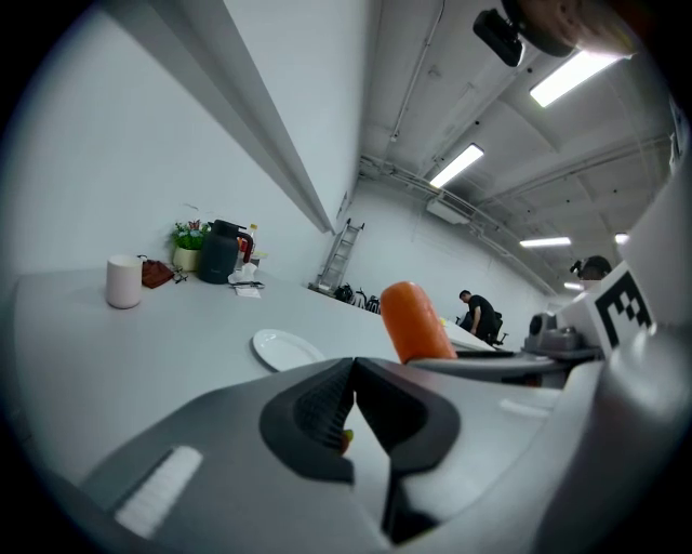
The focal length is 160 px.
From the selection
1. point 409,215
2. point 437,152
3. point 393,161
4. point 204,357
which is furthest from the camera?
point 409,215

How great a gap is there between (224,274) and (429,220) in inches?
159.04

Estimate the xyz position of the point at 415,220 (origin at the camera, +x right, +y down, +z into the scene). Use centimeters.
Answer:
(156.3, -131.5, 349.1)

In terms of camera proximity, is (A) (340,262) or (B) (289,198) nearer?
(B) (289,198)

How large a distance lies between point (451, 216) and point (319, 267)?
3069mm

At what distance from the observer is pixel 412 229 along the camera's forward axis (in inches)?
137.91

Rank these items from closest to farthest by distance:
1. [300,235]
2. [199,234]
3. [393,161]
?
[199,234], [300,235], [393,161]

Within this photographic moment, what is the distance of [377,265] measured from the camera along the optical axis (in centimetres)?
354.2

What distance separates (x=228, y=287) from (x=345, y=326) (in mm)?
441

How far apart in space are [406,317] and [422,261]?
3816 mm

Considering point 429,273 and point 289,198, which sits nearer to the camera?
point 289,198

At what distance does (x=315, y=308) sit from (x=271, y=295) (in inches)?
6.96

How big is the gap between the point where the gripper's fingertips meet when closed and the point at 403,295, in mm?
57

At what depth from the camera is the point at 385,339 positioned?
584mm

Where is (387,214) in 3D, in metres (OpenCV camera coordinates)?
(0.895, -1.407, 3.487)

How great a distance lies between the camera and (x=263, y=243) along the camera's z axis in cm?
110.6

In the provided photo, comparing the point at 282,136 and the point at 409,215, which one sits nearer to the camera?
the point at 282,136

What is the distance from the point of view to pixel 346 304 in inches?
34.11

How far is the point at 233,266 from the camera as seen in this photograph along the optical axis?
51.6cm

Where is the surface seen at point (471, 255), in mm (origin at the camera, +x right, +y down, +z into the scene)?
(3123, -536, 3520)

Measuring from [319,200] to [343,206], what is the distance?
156.5 centimetres

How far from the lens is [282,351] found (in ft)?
1.04

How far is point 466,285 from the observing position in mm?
3556

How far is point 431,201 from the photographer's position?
3.06 meters

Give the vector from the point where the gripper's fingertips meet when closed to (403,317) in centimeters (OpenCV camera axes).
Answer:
(3.6, -2.1, 1.3)

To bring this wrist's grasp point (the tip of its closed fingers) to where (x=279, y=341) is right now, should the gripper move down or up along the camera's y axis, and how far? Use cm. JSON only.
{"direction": "down", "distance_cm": 9.3}

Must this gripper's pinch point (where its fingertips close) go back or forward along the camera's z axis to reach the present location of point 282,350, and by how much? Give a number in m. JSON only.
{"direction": "forward", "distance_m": 0.208}
